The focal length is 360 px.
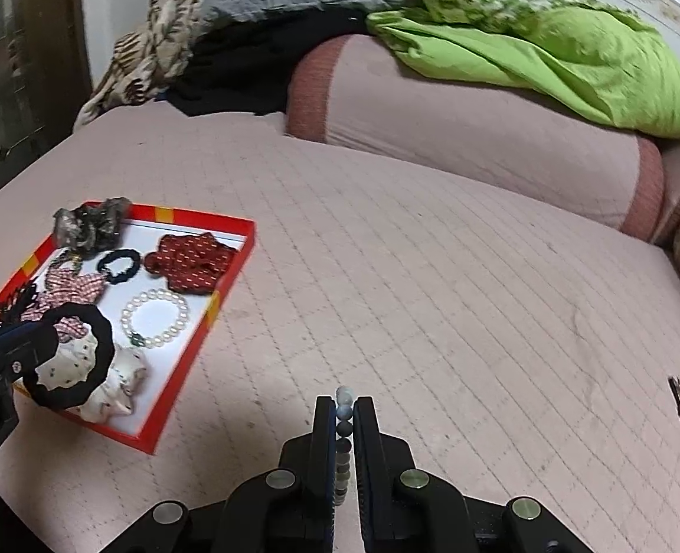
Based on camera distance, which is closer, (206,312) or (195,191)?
(206,312)

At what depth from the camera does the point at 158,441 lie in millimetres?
229

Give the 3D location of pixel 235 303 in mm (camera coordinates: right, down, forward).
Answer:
(-101, 26, 342)

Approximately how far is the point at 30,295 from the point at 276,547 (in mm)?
380

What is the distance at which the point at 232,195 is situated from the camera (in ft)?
1.592

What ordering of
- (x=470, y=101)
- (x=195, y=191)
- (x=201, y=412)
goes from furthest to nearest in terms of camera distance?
(x=470, y=101) > (x=195, y=191) > (x=201, y=412)

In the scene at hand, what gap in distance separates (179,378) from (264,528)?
0.766ft

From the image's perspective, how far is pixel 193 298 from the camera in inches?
13.02

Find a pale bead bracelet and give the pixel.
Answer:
(343, 437)

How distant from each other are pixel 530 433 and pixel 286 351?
231 mm

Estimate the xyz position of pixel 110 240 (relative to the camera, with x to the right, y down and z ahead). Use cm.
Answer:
(-26.7, -4.8, 36.1)

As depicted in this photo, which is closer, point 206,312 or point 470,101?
point 206,312

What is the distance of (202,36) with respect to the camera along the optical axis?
0.691 meters

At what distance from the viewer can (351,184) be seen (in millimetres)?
535

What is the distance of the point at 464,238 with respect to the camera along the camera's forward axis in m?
0.459

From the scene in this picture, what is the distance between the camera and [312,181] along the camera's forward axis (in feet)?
1.740

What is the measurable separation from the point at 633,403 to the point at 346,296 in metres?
0.348

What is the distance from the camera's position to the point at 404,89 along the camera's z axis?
59.2 cm
